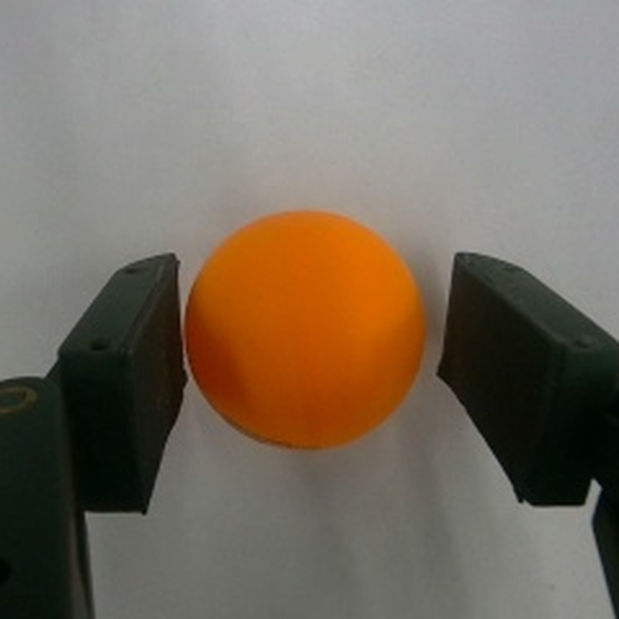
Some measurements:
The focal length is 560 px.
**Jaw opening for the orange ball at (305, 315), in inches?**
1.5 inches

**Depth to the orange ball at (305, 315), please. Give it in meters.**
0.082 meters

